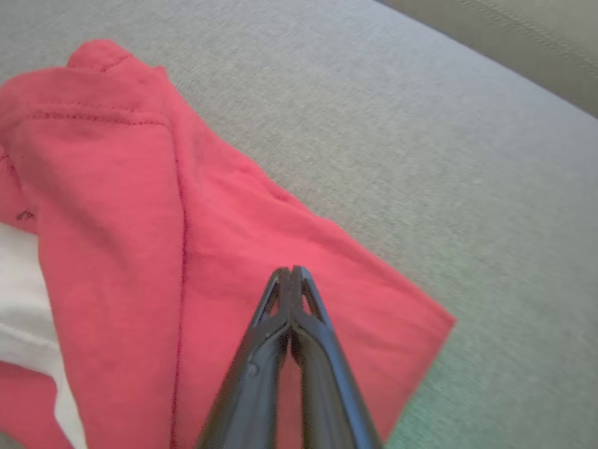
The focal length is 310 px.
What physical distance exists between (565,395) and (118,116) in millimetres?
243

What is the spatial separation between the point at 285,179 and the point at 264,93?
0.078 metres

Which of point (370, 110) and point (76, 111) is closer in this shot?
point (76, 111)

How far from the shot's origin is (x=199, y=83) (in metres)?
0.231

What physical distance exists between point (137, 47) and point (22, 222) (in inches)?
7.62

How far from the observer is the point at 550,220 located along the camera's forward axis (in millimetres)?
175

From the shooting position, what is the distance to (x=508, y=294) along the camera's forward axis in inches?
6.03

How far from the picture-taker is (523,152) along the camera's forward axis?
202mm

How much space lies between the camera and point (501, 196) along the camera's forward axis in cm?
18.3

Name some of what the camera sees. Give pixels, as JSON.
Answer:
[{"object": "red cloth", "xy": [136, 219]}]

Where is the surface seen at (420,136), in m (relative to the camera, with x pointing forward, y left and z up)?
(0.206, -0.078, 0.056)

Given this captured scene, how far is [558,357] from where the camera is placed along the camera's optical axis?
139 millimetres

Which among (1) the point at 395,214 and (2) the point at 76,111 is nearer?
(2) the point at 76,111

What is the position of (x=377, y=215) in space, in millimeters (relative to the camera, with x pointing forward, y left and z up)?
(174, -43, 5)

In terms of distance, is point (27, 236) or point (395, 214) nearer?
point (27, 236)

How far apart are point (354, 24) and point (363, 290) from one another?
0.241m

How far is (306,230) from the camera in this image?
0.158 meters

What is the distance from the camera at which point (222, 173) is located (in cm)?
17.3
